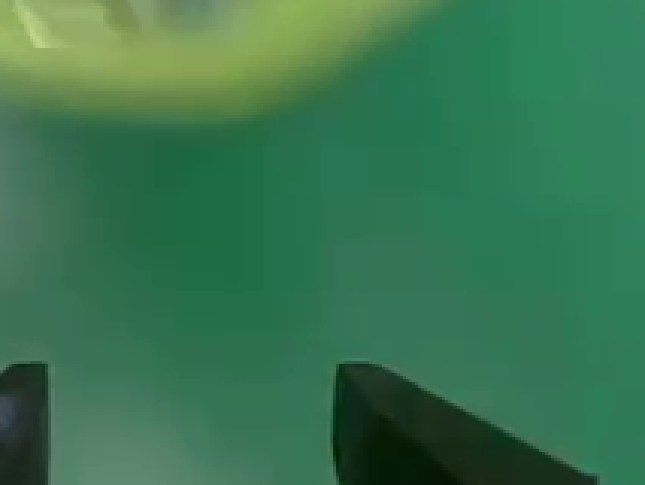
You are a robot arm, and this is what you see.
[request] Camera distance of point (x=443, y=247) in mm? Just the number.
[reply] 268
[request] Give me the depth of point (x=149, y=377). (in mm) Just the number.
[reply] 255
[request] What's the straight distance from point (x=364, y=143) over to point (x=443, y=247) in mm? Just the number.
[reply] 34
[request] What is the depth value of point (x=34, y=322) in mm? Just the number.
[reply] 249
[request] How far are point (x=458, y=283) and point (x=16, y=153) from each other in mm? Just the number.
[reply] 120
